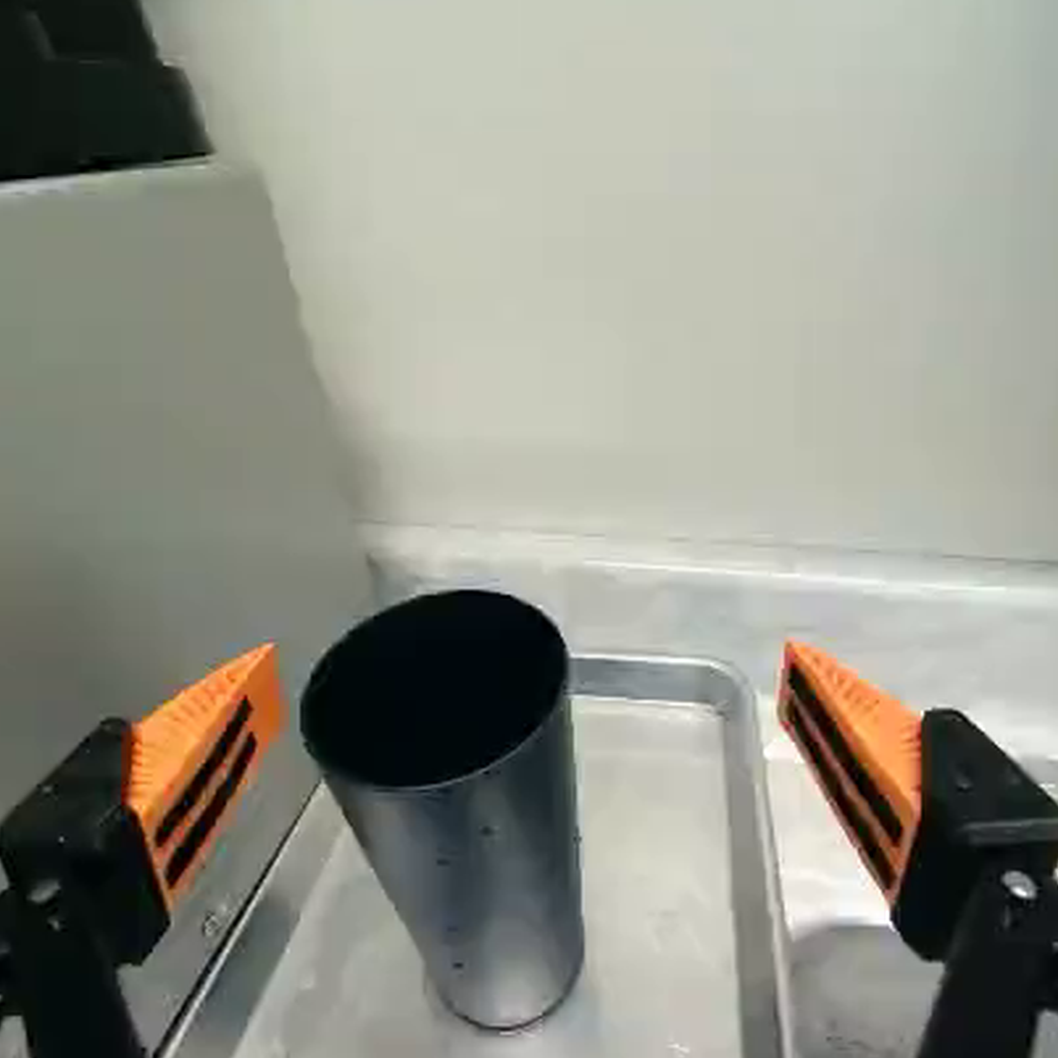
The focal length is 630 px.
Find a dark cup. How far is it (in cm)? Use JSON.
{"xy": [509, 872], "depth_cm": 20.1}
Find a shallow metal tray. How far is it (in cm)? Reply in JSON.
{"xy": [672, 975], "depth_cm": 27.2}
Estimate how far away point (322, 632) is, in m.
0.345
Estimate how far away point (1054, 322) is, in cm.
28.9
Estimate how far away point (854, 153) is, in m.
0.277
